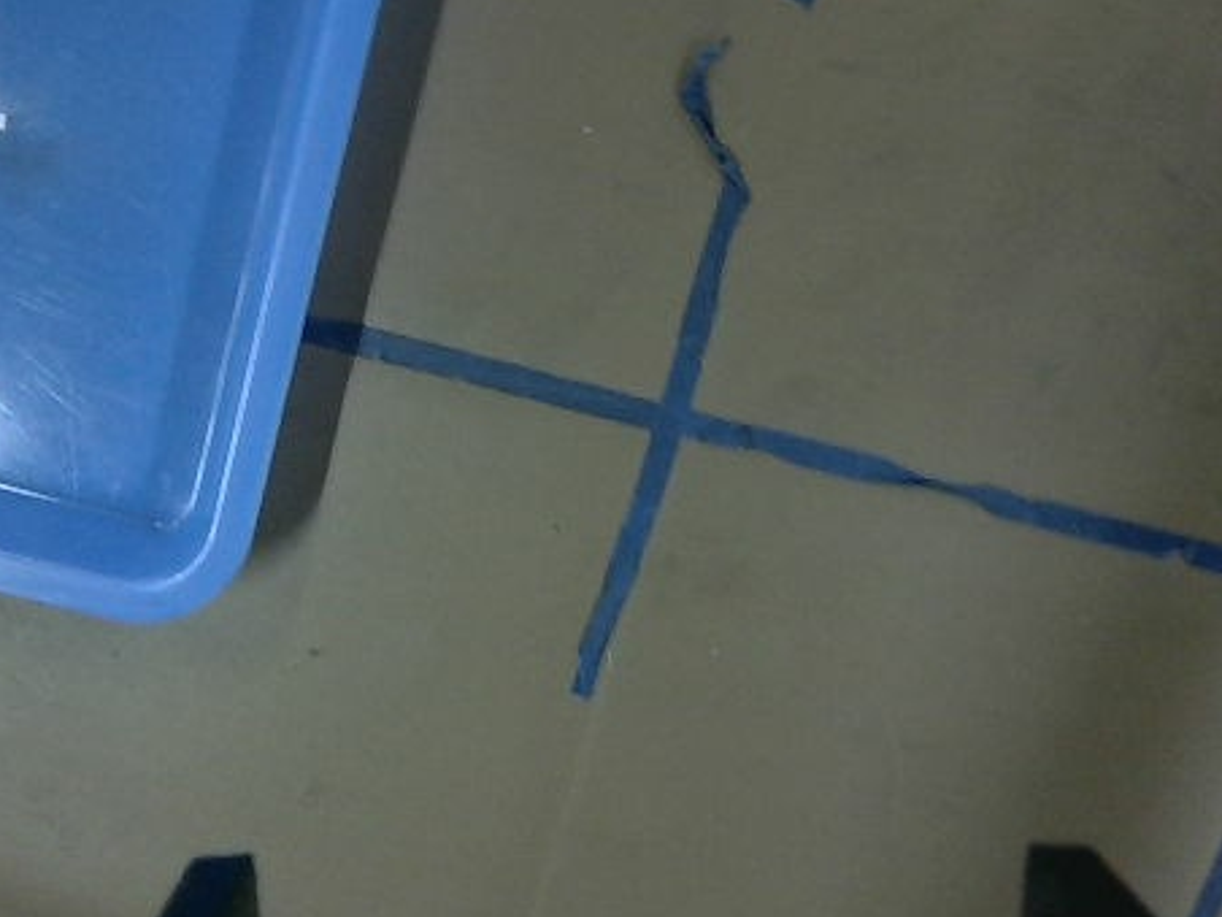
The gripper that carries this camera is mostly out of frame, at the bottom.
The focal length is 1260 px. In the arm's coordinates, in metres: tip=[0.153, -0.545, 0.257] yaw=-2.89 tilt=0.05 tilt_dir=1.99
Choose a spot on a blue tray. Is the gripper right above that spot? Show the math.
Blue tray: pixel (52, 17)
Where the gripper would land: (572, 475)
Gap right in the image ≈ -0.155 m
Gap up in the image ≈ 0.146 m
Image right, in the arm's axes = (cos(yaw), sin(yaw)) = (cos(-2.89), sin(-2.89)) = (-0.969, -0.249)
Image up, in the arm's axes = (-sin(yaw), cos(yaw)) = (0.249, -0.969)
Move = gap right * image right + gap up * image up = -0.155 * (-0.969, -0.249) + 0.146 * (0.249, -0.969) = (0.187, -0.103) m
New position = tip + move = (0.153, -0.545) + (0.187, -0.103) = (0.340, -0.648) m
Distance to move = sqrt(0.187^2 + (-0.103)^2) = 0.213 m
Lined up (within 0.02 m)? 0.213 >= 0.02, so no
